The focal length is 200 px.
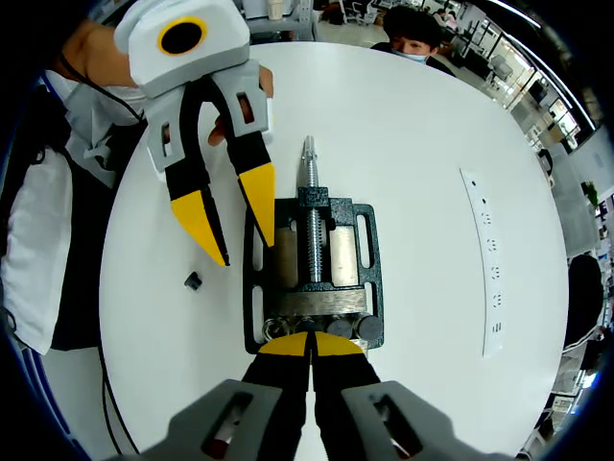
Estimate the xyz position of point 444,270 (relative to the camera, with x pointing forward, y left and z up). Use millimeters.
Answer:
(205, -163, -40)

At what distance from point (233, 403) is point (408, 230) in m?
0.229

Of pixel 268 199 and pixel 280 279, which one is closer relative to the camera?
pixel 268 199

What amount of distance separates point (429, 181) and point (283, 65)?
0.366 metres

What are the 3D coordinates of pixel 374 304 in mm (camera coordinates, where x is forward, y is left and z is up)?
(189, -65, -68)

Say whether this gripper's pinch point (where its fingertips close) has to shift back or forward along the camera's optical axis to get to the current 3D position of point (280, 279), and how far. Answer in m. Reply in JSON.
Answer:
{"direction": "forward", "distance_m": 0.046}

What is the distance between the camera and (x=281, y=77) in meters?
0.294

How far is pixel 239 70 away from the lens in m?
0.096

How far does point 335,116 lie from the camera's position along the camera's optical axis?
0.860 feet

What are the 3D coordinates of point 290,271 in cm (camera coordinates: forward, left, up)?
(17.3, 1.7, -2.9)

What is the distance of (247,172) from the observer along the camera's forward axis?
0.360 feet

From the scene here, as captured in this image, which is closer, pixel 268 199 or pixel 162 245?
pixel 268 199

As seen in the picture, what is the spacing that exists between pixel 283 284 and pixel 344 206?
95mm

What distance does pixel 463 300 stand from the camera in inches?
7.67

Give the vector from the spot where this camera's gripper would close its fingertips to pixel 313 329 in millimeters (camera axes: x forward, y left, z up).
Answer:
(7, 2, -3)

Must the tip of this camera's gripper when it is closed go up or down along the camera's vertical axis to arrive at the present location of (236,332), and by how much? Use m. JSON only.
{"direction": "down", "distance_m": 0.034}

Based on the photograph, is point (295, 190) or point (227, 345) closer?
point (227, 345)

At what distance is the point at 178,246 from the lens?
0.654 feet

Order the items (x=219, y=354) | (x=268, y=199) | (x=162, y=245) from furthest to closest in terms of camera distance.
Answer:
(x=162, y=245)
(x=219, y=354)
(x=268, y=199)

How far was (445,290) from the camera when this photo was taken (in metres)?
0.198

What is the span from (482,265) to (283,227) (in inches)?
10.76

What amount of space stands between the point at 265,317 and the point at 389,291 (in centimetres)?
12.9

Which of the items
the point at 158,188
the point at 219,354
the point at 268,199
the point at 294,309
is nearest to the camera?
the point at 268,199

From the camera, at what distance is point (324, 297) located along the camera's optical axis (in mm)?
151

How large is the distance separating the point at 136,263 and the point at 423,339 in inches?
14.22

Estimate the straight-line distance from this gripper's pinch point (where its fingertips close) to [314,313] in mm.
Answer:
22

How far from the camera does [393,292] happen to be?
19.6 cm
